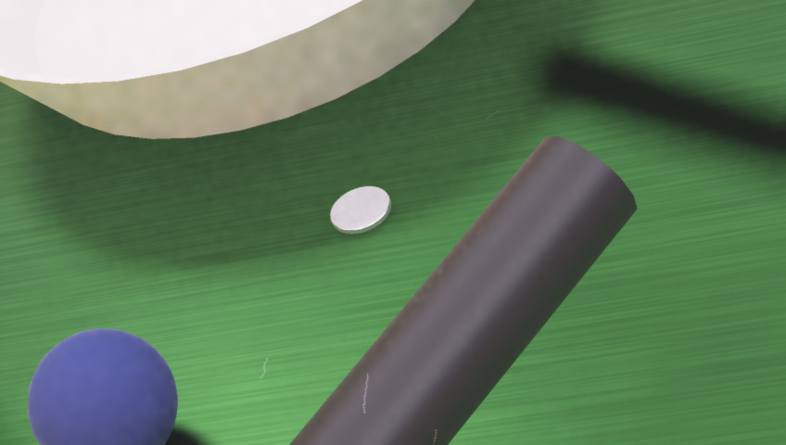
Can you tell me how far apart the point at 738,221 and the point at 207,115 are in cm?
18.1

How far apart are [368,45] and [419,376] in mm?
259

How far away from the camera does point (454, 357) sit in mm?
288

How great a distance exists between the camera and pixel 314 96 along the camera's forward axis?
545 mm

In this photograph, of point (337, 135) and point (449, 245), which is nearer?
point (449, 245)

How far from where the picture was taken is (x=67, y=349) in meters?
0.437

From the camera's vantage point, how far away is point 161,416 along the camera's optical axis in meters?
0.438

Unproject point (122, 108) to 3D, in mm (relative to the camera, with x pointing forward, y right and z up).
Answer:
(539, -87, 37)

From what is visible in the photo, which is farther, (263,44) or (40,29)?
(40,29)

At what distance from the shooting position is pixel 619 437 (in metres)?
0.412

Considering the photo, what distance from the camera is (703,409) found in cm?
41.0

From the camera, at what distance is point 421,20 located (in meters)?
0.540

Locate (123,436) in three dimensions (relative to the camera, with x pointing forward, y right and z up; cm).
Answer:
(43.1, -7.0, -5.5)

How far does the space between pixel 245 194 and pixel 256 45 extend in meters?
0.051

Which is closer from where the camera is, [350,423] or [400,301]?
[350,423]

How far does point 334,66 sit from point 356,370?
0.823 feet

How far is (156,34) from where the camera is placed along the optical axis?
606 mm
